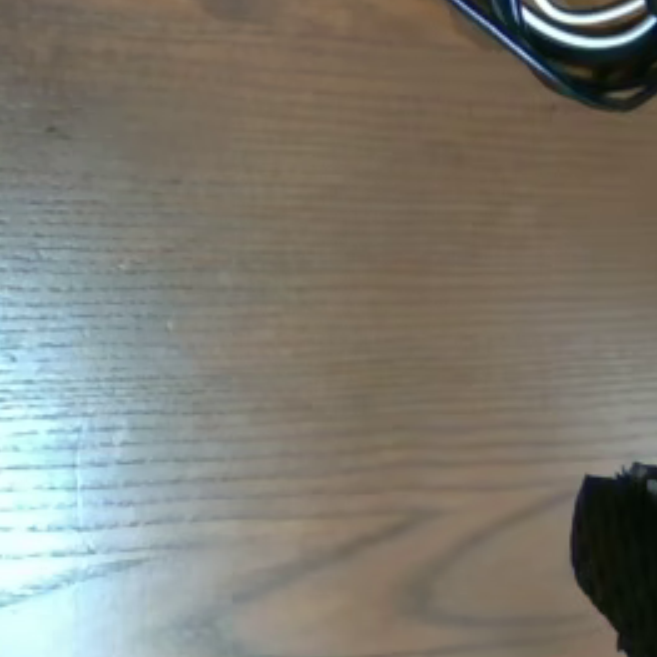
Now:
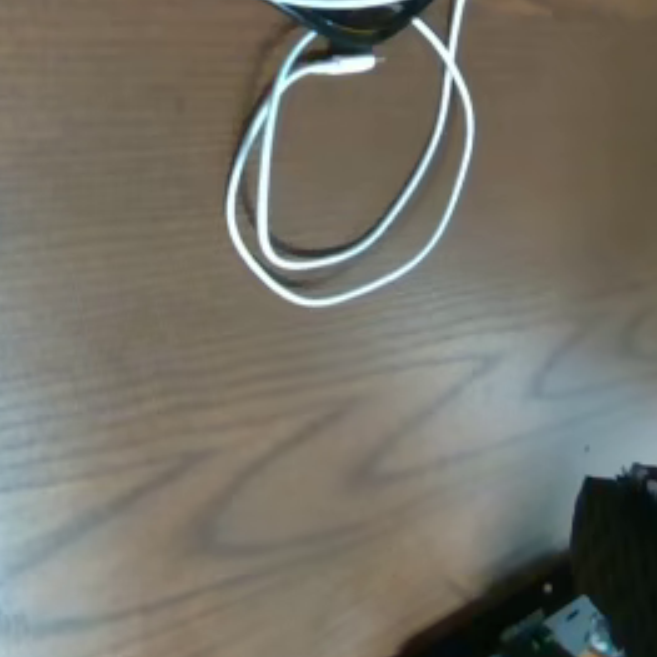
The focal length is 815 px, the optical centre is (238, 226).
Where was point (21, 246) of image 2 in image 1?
[293, 284]
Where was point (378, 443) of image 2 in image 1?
hidden
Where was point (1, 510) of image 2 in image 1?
[236, 537]
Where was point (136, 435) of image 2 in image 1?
[369, 484]
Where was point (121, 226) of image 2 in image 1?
[386, 275]
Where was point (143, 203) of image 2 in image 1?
[410, 255]
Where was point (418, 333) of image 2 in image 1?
out of view
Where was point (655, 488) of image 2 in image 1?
on the gripper
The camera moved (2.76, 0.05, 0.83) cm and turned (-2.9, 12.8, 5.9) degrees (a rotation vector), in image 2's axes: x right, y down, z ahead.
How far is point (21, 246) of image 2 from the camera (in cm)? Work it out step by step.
In image 1: (293, 284)
Lens distortion: small
Without the rotation = (293, 284) rotated by (2.9, -12.8, -5.9) degrees = (114, 246)
Disparity in x = 114 - 21 = 93 px
Pixels from centre = 114 - 238 = -124 px
Depth = (focal length * move right - pixels from centre * move ahead) / disparity = (815 * 2.76 - (-124) * 0.83) / 93 = (2249.4 - (-102.92)) / 93 = 2352.32 / 93 = 25.3 cm
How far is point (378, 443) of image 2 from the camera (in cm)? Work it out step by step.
In image 1: hidden, so can't triangulate
Depth by eye ~ 40.2 cm
